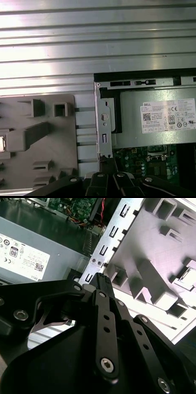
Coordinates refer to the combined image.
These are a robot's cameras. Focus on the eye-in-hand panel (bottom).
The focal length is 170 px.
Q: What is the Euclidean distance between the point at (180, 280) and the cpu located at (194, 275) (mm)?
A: 28 mm
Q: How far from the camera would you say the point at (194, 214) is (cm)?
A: The camera is 31.4 cm from the point at (194, 214).
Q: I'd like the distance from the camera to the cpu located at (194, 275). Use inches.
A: I'd say 14.7 in.
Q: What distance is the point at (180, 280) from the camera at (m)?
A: 0.382 m.
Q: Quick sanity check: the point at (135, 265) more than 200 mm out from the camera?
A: yes
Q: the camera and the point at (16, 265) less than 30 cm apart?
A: yes
